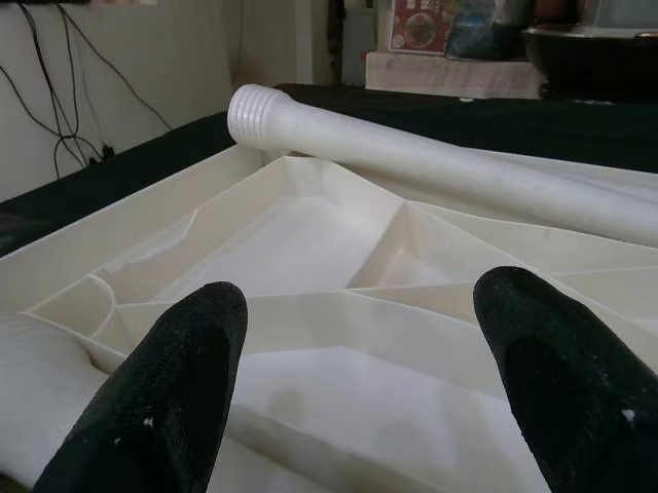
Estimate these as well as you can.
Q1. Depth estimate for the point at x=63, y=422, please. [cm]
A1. Roughly 11.8 cm

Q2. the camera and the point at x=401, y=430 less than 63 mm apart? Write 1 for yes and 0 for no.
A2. 0

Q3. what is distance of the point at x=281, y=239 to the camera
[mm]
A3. Roughly 280 mm

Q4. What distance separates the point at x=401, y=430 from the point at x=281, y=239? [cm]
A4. Roughly 15.9 cm

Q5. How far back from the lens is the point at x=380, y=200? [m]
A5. Roughly 0.278 m

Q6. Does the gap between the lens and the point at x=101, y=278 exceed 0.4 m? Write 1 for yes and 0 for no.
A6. 0

